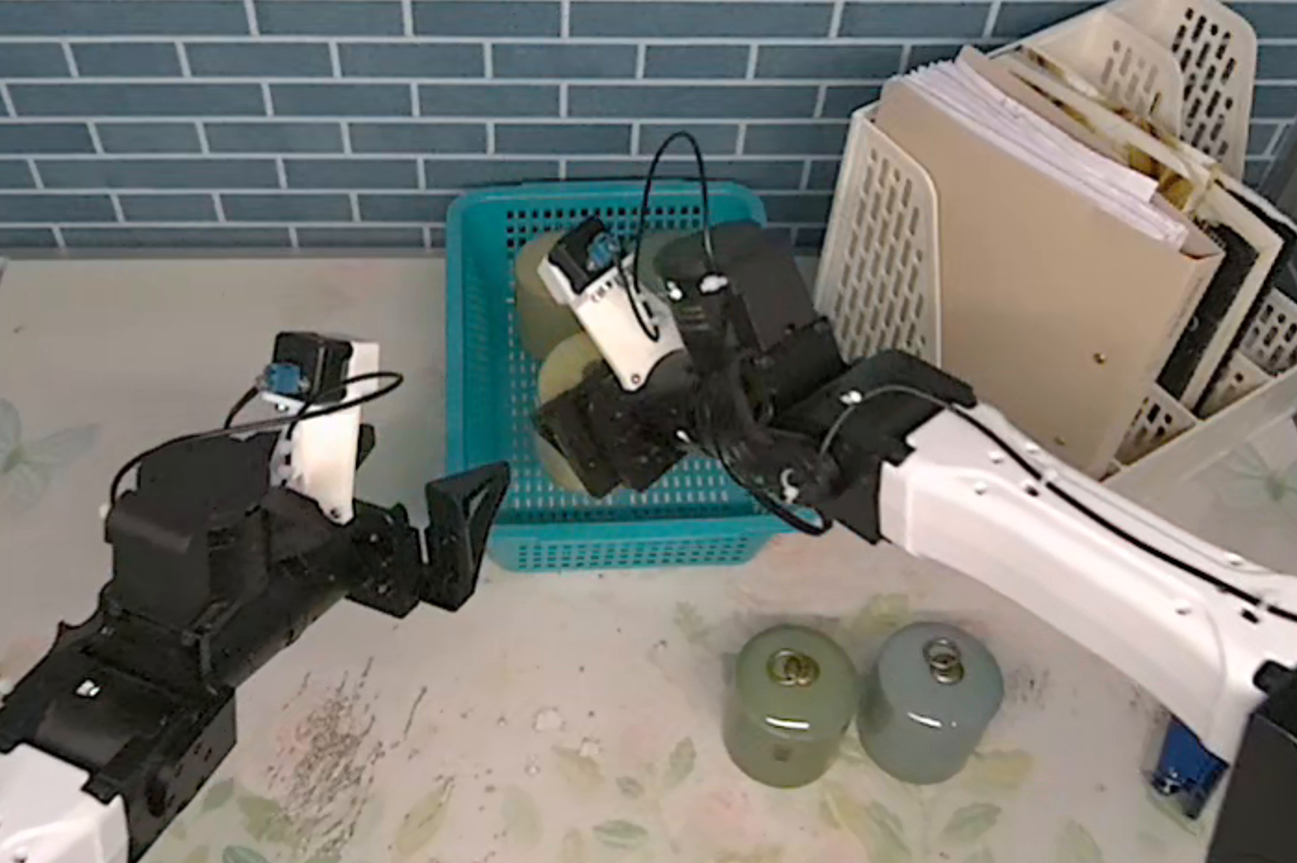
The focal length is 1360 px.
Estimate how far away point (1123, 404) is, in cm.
91.6
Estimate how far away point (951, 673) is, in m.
0.87
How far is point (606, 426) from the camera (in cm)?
76.4
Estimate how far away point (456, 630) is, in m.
1.00
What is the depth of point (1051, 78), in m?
0.98
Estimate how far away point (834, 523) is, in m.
0.64
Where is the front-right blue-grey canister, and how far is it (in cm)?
(934, 684), 87.5 cm
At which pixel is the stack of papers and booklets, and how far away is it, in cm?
(1058, 130), 88.6 cm
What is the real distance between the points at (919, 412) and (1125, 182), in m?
0.34
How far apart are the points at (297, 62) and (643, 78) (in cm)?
28.5
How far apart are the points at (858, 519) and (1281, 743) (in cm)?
20.0
